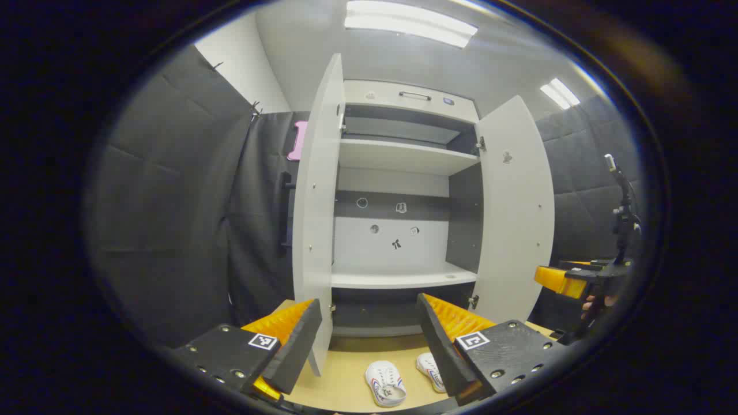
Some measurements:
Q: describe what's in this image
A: A fisheye view of an open white cabinet with grey inner panels and empty-looking shelves, with a pair of white shoes in front of it and two black-and-orange gripper fingers in the foreground.
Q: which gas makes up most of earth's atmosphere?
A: Nitrogen
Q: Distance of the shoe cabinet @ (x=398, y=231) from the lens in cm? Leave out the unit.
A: 76.9
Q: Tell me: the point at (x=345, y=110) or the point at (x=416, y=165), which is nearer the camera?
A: point at (x=345, y=110)
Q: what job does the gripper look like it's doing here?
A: Probably putting shoes away in the cabinet
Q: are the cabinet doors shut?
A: No, they're open.
